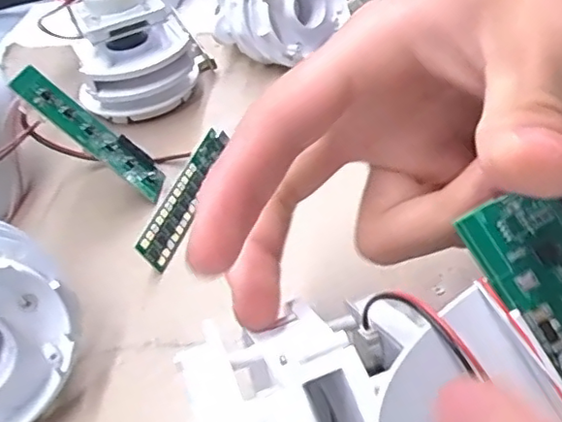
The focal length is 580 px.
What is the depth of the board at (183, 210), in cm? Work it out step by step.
Edges: (222, 131), (147, 262)
Physical size ≈ 6.9 cm
Apparent size = √((222 − 147)² + (262 − 131)²) = 151 px
Distance = focal length × physical size ÷ apparent size = 580 × 6.9 ÷ 151 = 26.5 cm
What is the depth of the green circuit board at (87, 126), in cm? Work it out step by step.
Edges: (17, 75), (162, 187)
Physical size ≈ 8.5 cm
Apparent size = √((162 − 17)² + (187 − 75)²) = 183 px
Distance = focal length × physical size ÷ apparent size = 580 × 8.5 ÷ 183 = 26.9 cm
